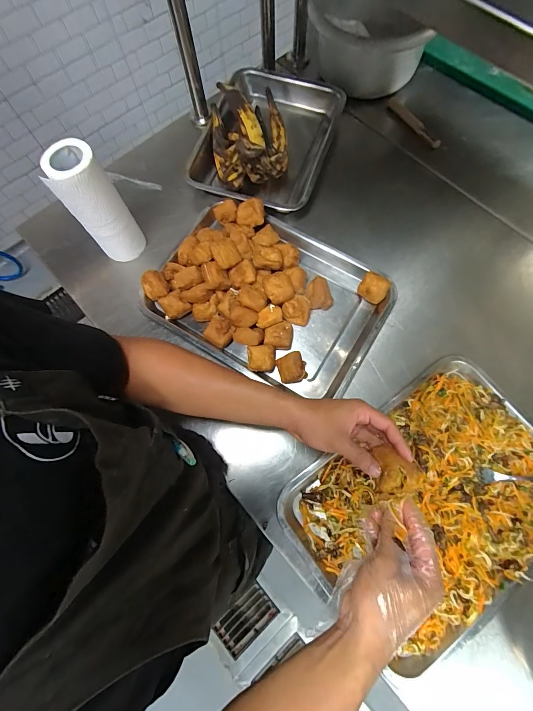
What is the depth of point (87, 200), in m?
0.54
